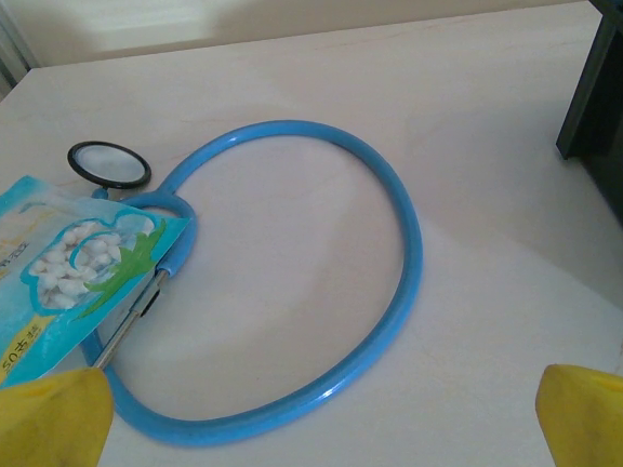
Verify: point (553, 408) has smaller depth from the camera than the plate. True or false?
I don't see any plate in this image.

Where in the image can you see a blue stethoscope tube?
(412, 265)

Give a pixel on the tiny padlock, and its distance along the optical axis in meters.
The camera can't see the tiny padlock from here.

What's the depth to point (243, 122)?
0.29 m

